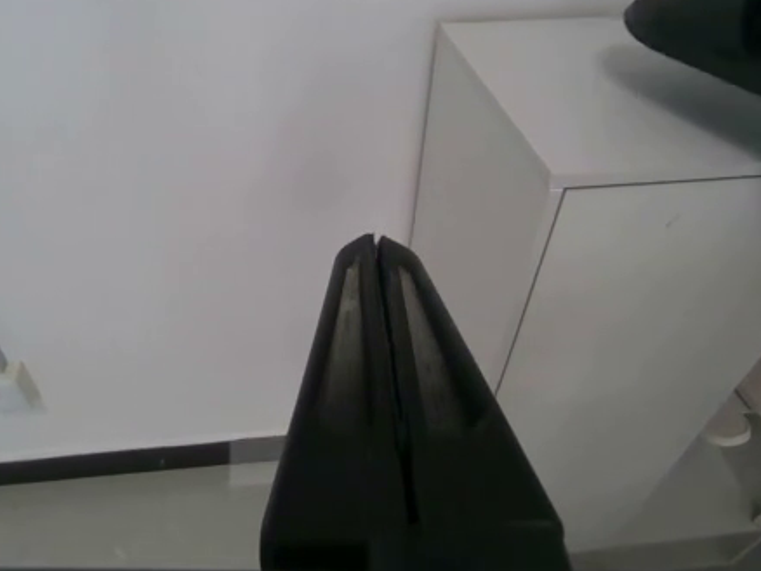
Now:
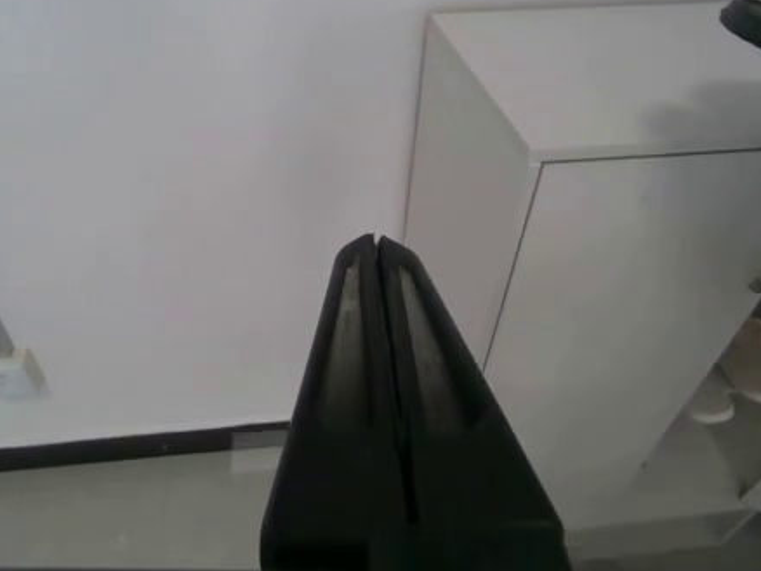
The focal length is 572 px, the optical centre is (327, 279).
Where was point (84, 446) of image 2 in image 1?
[79, 461]
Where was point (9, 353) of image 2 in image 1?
[2, 368]
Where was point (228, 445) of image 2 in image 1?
[226, 459]
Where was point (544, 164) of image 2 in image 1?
[567, 189]
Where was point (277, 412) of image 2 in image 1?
[275, 426]
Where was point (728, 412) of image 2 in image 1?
[745, 435]
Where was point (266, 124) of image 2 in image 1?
[268, 135]
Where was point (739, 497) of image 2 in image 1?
[752, 519]
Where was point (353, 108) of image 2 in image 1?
[358, 120]
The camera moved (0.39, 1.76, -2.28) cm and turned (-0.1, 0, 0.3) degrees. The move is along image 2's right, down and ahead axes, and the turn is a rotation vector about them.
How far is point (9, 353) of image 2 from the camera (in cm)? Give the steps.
Match in image 1: (2, 368)
Lens distortion: small
Corrected for the turn = (2, 368) rotated by (0.1, 0, -0.3) degrees = (3, 369)
Shift in y = 369 - 353 = 16 px
Pixels from centre = 369 - 279 = 90 px
Depth = (focal length * move down - pixels from centre * move ahead) / shift = (572 * 1.76 - 90 * (-2.28)) / 16 = (1006.72 - (-205.2)) / 16 = 1211.92 / 16 = 75.7 cm
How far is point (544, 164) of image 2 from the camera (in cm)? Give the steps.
Match in image 1: (567, 189)
Lens distortion: small
Corrected for the turn = (567, 189) rotated by (0.1, 0, -0.3) degrees = (567, 187)
Shift in x = 567 - 544 = 23 px
Pixels from centre = 567 - 327 = 240 px
Depth = (focal length * move right - pixels from centre * move ahead) / shift = (572 * 0.39 - 240 * (-2.28)) / 23 = (223.08 - (-547.2)) / 23 = 770.28 / 23 = 33.5 cm
